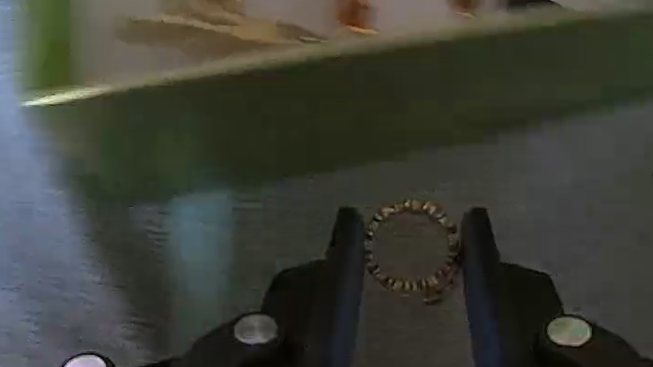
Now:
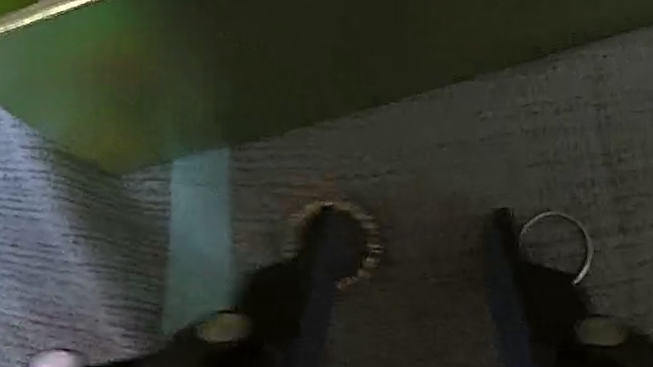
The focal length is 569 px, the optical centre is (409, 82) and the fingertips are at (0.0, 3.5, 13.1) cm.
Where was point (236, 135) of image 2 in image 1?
[239, 180]
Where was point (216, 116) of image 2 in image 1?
[227, 164]
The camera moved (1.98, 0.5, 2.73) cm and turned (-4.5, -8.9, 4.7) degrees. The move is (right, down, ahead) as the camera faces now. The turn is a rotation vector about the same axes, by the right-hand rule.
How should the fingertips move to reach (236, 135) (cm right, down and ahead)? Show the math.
In image 1: (239, 180)
Lens distortion: small
With the camera's turn undone = (239, 180) rotated by (4.5, 8.9, -4.7) degrees = (339, 142)
Shift in x = 339 − 236 = 103 px
Pixels from centre = 339 − 409 = -70 px
Depth = (focal length × move right − pixels from centre × move ahead) / shift = (569 × 1.98 − (-70) × 2.73) / 103 = (1126.62 − (-191.1)) / 103 = 1317.72 / 103 = 12.8 cm
Right of the camera = (x − centre x) × depth / focal length = (236 − 409) × 12.8 / 569 = -3.9 cm
Down from the camera = (y − centre y) × depth / focal length = (135 − 82) × 12.8 / 569 = 1.2 cm
Offset = (right, down, depth) − fingertips = (-3.9, 1.2, 12.8) − (0.0, 3.5, 13.1) = (-3.9, -2.3, -0.3) cm
Would closing now pinch that exact spot? no
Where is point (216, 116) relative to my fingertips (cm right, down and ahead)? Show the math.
In image 1: (227, 164)
Lens distortion: small
With the camera's turn undone = (227, 164) rotated by (4.5, 8.9, -4.7) degrees = (327, 127)
Shift in x = 327 − 216 = 111 px
Pixels from centre = 327 − 409 = -82 px
Depth = (focal length × move right − pixels from centre × move ahead) / shift = (569 × 1.98 − (-82) × 2.73) / 111 = (1126.62 − (-223.86)) / 111 = 1350.48 / 111 = 12.2 cm
Right of the camera ≈ -4.3 cm
Down from the camera ≈ 0.8 cm
Offset = (right, down, depth) − fingertips = (-4.3, 0.8, 12.2) − (0.0, 3.5, 13.1) = (-4.3, -2.7, -0.9) cm
Would closing now pinch that exact spot? no
